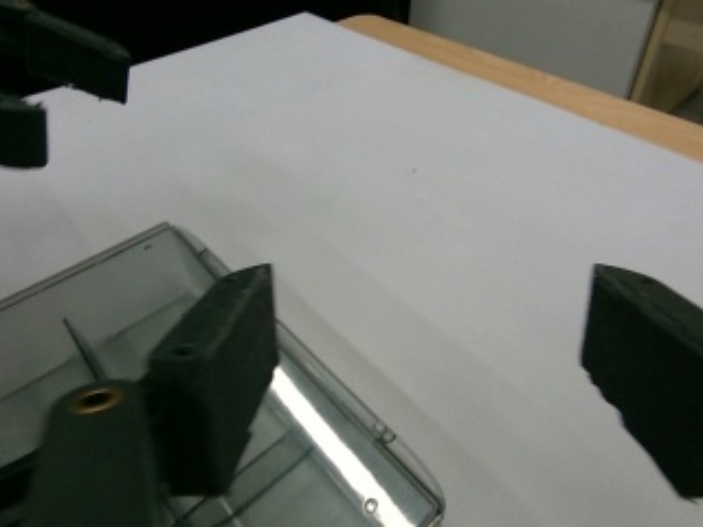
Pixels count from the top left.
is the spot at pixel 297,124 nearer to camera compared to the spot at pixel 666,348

No.

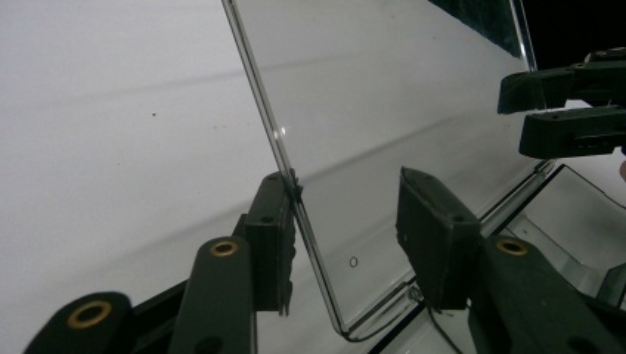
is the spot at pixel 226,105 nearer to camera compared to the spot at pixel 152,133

No.

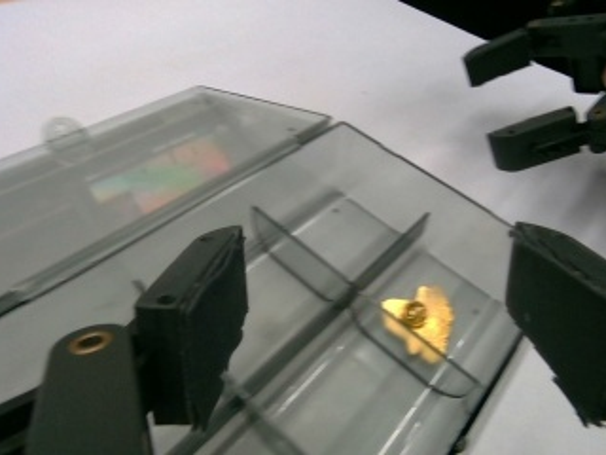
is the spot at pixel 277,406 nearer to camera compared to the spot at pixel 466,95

Yes.

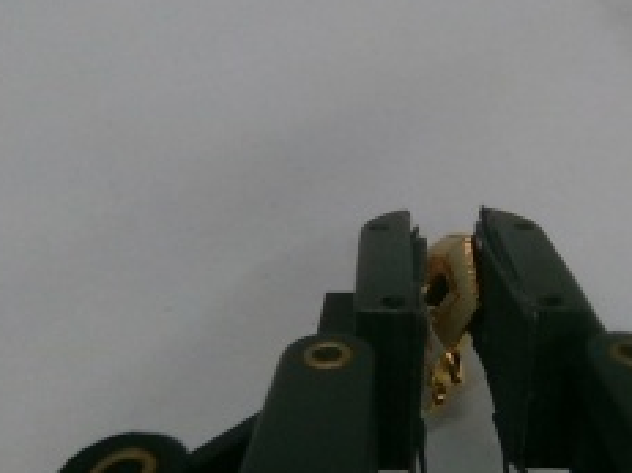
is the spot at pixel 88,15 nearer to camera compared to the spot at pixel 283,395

No.

